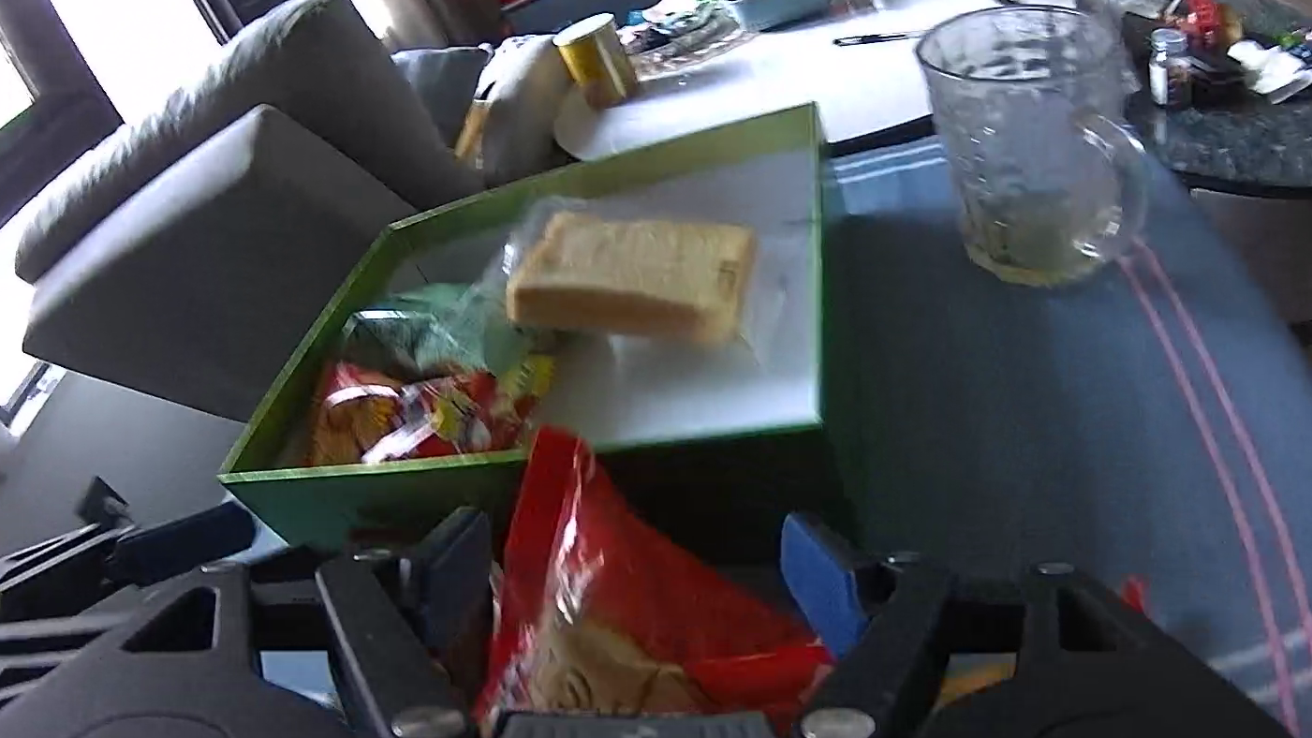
Vertical direction in the photo, the green box at (403, 484) to the green striped packet at (431, 334): up.
Along the image's vertical axis, the green striped packet at (431, 334) is displaced from the blue cloth at (1049, 447) in this direction: up.
Vertical direction in the photo, the green box at (403, 484) to the bagged bread slice at (637, 283): up.
The photo shows the green box at (403, 484), relative to the blue cloth at (1049, 447), on the left.
